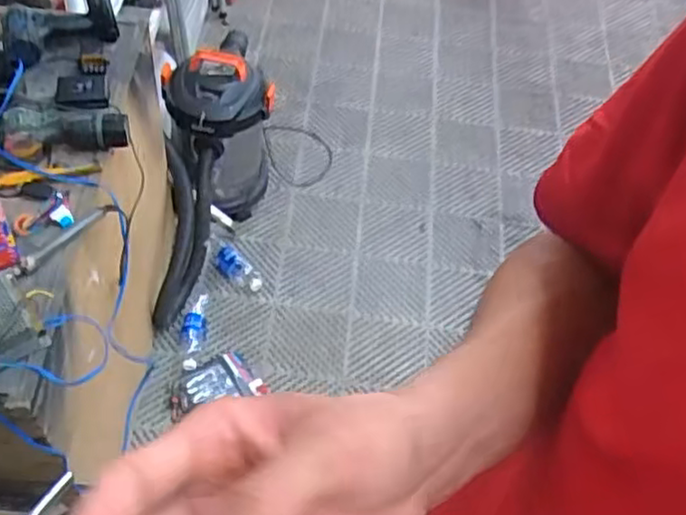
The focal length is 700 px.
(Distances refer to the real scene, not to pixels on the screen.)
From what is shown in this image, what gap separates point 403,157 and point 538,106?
0.61 meters

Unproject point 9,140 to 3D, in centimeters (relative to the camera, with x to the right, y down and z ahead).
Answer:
(-52.2, -18.3, 105.6)

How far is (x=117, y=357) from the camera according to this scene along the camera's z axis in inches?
41.20

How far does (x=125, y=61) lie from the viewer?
1.29 metres

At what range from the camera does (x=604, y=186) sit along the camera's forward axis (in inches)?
14.69

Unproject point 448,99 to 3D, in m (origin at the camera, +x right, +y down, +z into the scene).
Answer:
(0.360, -0.551, 2.594)

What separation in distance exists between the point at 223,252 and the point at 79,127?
2.569ft

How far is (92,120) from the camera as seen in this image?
1074 millimetres

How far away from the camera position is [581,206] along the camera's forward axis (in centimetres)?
38.9

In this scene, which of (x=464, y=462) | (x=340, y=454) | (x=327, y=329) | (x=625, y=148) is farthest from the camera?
(x=327, y=329)

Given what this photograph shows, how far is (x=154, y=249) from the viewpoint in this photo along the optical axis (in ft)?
5.45

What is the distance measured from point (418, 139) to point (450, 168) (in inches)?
6.62

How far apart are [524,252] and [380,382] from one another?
1.39m

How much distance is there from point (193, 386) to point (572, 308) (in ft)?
4.39

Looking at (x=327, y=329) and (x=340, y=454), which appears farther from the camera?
(x=327, y=329)

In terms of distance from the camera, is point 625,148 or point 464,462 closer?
point 464,462

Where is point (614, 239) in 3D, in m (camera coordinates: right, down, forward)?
(0.134, -0.008, 0.374)

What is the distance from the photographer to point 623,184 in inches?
14.13

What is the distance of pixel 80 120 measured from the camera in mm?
1065

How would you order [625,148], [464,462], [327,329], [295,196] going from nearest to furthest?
1. [464,462]
2. [625,148]
3. [327,329]
4. [295,196]

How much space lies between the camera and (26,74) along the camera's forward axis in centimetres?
120.6

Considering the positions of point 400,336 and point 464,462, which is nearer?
point 464,462

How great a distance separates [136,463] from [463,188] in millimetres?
2096
